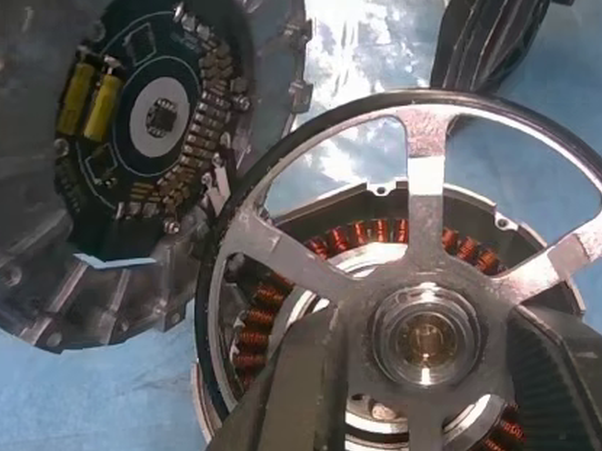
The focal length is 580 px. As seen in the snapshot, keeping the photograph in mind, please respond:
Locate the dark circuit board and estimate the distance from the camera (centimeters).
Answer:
(135,105), 10.4 centimeters

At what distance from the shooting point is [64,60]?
88mm

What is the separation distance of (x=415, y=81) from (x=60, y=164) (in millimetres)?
165

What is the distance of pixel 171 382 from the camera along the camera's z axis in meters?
0.166

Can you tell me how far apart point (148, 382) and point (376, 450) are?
0.086 meters

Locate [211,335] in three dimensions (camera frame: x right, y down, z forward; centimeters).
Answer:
(-1.7, 2.1, 10.7)

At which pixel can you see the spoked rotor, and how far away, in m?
(422, 193), 0.093 m

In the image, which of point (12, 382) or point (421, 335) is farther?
point (12, 382)

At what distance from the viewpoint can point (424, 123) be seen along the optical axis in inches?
3.61

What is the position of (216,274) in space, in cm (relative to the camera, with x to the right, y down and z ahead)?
(-1.5, 0.9, 10.4)

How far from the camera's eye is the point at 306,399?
67mm

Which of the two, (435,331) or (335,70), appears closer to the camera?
(435,331)

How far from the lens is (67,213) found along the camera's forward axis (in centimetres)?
9.8

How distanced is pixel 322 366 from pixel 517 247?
61 mm

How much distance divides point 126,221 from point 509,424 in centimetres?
8.1

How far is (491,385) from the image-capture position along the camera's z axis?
91 millimetres

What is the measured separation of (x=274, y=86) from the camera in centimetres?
13.3

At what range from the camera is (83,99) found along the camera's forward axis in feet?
0.309
